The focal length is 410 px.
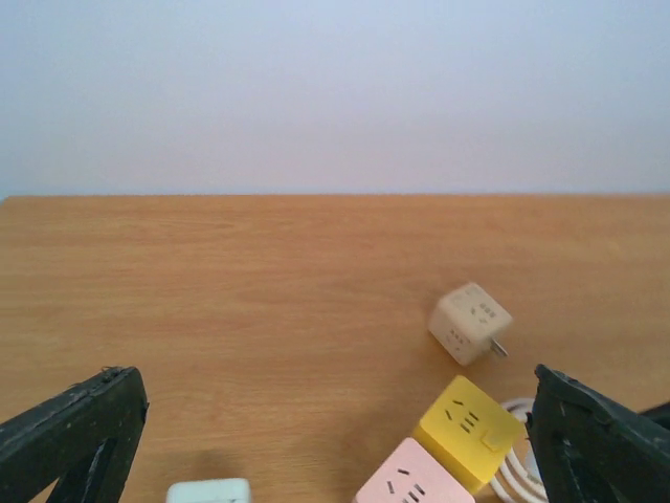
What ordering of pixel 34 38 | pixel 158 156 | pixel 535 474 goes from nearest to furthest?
pixel 535 474, pixel 34 38, pixel 158 156

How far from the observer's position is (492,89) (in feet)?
1.72

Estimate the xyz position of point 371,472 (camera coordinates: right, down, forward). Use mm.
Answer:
(34, 194, 353)

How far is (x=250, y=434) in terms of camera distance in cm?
36.7

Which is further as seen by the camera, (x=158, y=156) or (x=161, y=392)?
(x=158, y=156)

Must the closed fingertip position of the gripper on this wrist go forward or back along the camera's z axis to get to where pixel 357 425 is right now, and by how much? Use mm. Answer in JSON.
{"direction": "forward", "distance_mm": 284}

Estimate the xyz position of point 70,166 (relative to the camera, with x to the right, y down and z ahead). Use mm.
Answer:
(-349, -110, 543)

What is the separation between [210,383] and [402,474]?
208 mm

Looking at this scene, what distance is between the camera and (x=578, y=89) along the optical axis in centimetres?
53.7

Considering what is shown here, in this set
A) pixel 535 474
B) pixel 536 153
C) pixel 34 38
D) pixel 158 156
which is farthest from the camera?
pixel 536 153

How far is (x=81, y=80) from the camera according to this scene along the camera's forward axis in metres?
0.46

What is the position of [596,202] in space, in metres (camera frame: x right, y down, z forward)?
(0.426, -0.073, 0.655)

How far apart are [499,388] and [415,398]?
91mm

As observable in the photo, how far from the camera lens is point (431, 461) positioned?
0.28 meters

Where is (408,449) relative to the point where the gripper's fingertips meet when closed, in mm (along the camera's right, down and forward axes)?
(53, 106, 190)

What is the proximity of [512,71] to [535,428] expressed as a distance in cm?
52.6

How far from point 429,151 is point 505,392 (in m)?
0.33

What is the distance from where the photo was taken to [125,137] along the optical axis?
0.52 meters

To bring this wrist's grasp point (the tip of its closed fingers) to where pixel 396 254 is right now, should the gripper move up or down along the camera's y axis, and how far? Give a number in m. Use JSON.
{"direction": "up", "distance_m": 0.026}

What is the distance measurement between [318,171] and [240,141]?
0.12 meters

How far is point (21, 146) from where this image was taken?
1.692 ft

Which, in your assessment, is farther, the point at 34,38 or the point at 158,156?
the point at 158,156

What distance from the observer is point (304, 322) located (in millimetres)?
455

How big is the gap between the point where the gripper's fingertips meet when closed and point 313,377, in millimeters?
329

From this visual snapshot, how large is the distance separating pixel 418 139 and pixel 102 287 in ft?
1.45

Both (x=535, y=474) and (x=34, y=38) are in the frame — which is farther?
(x=34, y=38)

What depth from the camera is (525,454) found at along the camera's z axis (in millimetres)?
372
